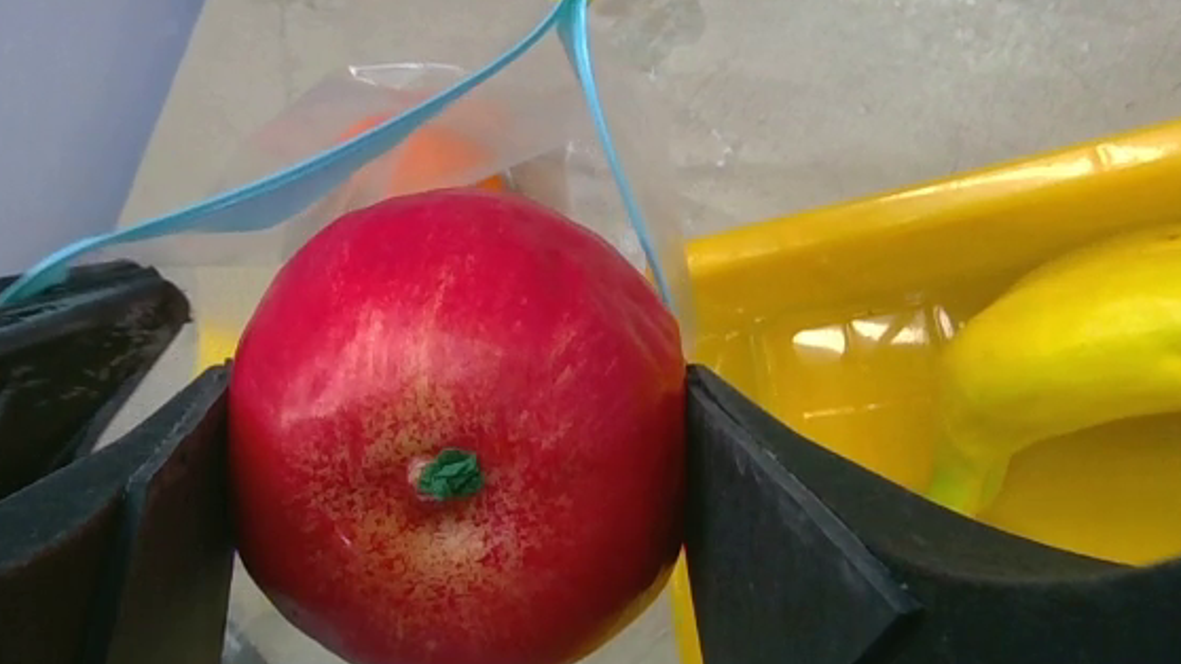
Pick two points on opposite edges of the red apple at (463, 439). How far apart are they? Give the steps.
Actual size ≈ 6.1 cm
Endpoints: (231, 439), (684, 439)
Size in the image = 684 - 231 = 453 px
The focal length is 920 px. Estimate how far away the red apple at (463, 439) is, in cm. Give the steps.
Distance = focal length × actual size / size in the image = 920 × 6.1 / 453 = 12.4 cm
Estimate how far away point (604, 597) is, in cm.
11.7
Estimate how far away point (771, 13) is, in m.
0.327
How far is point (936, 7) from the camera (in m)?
0.294
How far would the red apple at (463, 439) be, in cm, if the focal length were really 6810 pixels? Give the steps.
Distance = focal length × actual size / size in the image = 6810 × 6.1 / 453 = 91.7 cm
